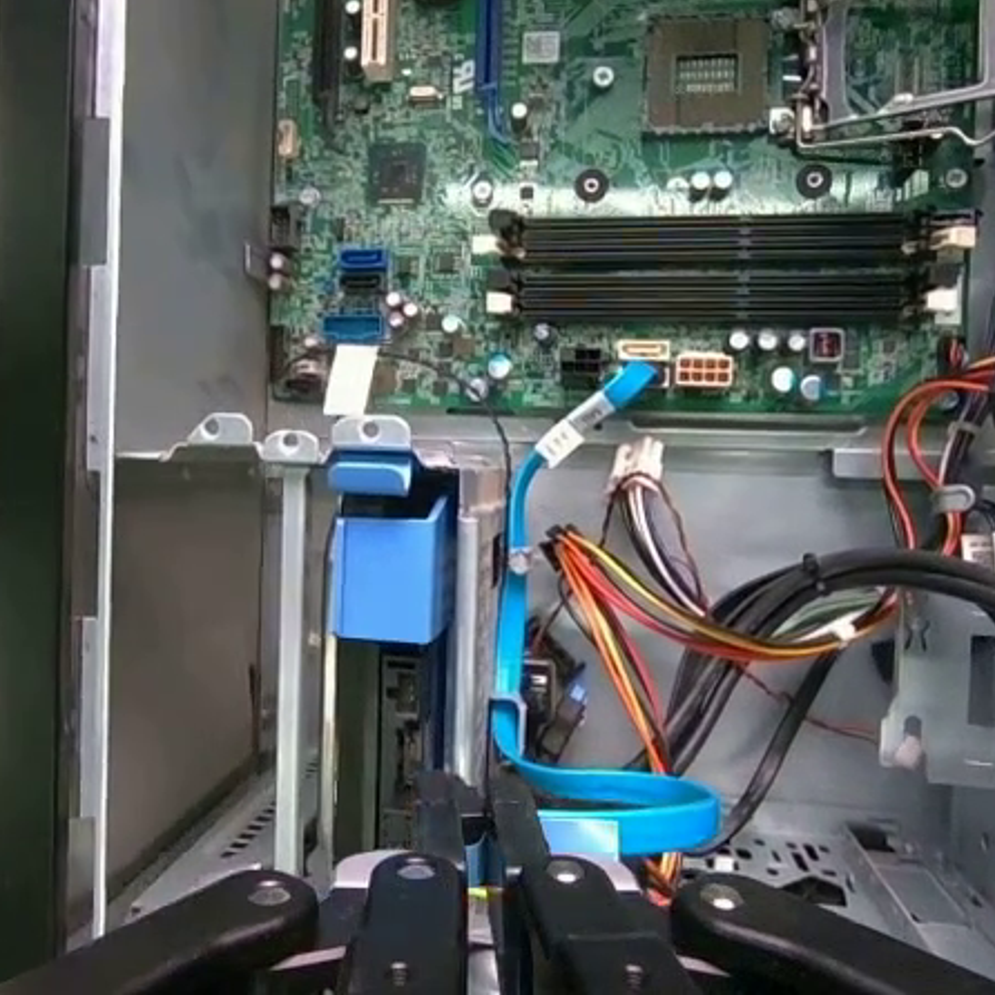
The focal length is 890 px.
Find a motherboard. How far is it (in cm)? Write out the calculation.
Position in the image: (565, 157)
Edge pixels: (275, 171), (973, 171)
Apparent size = 973 - 275 = 698 px
Real size ~ 24.6 cm
Distance = focal length * real size / apparent size = 890 * 24.6 / 698 = 31.4 cm
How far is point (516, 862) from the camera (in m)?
0.12
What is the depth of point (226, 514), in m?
0.32
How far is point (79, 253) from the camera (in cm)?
19.0
